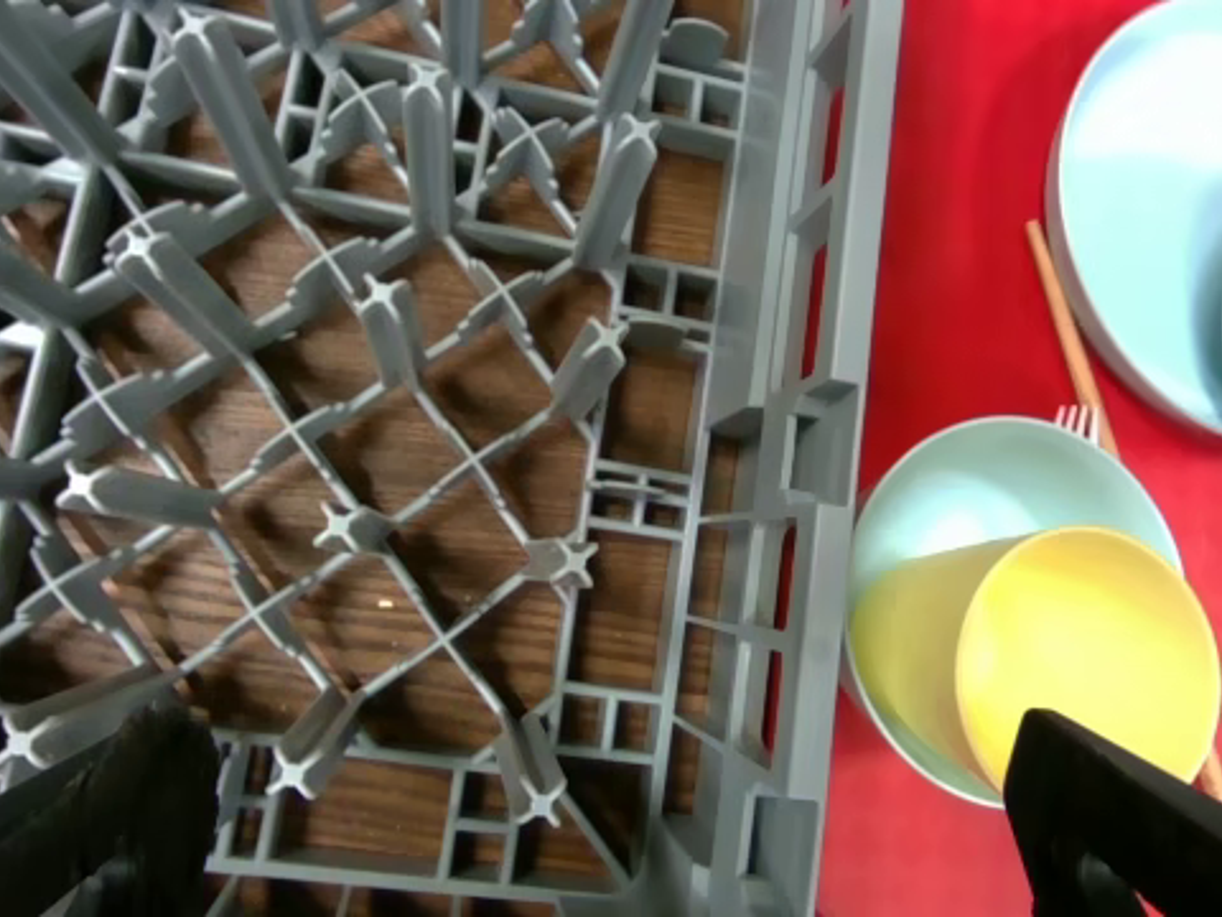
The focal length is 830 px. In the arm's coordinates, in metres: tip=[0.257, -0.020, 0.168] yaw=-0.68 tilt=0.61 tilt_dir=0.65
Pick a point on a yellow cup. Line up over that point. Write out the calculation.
Yellow cup: at (1050, 620)
Going straight down, the gripper lands at: (516, 638)
Offset right in the picture: about 0.162 m
Offset up in the picture: about 0.008 m
Picture right, in the arm's axes = (cos(yaw), sin(yaw)) = (cos(-0.68), sin(-0.68)) = (0.778, -0.629)
Picture up, in the arm's axes = (-sin(yaw), cos(yaw)) = (0.629, 0.778)
Move = offset right * picture right + offset up * picture up = 0.162 * (0.778, -0.629) + 0.008 * (0.629, 0.778) = (0.131, -0.096) m
Goal = tip + move = (0.257, -0.020) + (0.131, -0.096) = (0.388, -0.116) m
Distance to move = sqrt(0.131^2 + (-0.096)^2) = 0.162 m
Lined up before moving (within 0.02 m)? 0.162 >= 0.02, so no
